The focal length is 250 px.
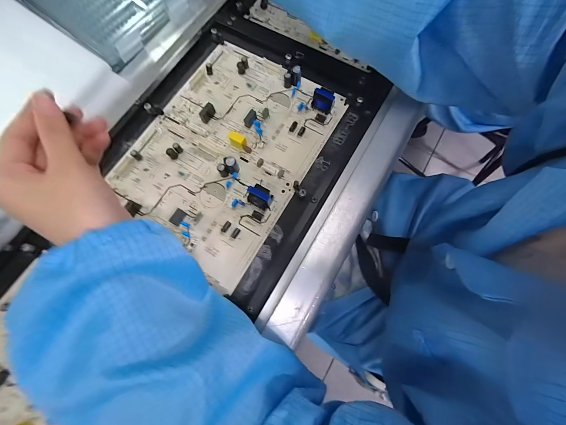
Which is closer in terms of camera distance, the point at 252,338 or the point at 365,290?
the point at 252,338

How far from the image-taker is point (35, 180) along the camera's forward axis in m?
0.165

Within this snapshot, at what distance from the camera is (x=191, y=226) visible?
27.6cm

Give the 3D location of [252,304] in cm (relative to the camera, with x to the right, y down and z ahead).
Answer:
(-3.0, 9.0, 24.6)

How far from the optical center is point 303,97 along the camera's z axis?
32.0cm

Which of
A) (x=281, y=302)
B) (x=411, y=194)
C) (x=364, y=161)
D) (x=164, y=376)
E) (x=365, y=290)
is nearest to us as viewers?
(x=164, y=376)

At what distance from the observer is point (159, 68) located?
1.076ft

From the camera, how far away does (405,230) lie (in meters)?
0.424

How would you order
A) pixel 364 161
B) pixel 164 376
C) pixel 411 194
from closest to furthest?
pixel 164 376 → pixel 364 161 → pixel 411 194

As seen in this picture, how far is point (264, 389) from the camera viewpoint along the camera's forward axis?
0.631 ft

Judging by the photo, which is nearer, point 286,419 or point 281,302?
point 286,419

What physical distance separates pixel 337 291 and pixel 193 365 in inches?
11.76

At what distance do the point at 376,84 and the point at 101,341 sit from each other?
356mm

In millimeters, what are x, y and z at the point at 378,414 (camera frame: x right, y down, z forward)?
(67, 141, 175)

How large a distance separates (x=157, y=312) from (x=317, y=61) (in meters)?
0.341

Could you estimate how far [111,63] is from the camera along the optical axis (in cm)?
31.4

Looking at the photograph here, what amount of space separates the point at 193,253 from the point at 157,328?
0.110m

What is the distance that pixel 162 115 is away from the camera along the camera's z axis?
0.315 m

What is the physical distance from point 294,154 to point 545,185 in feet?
0.708

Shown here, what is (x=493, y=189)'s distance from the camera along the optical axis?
235 millimetres

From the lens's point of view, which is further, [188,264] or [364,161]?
[364,161]

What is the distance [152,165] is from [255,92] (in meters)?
0.158

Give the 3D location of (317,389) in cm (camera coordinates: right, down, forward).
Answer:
(3.3, 16.5, 23.3)
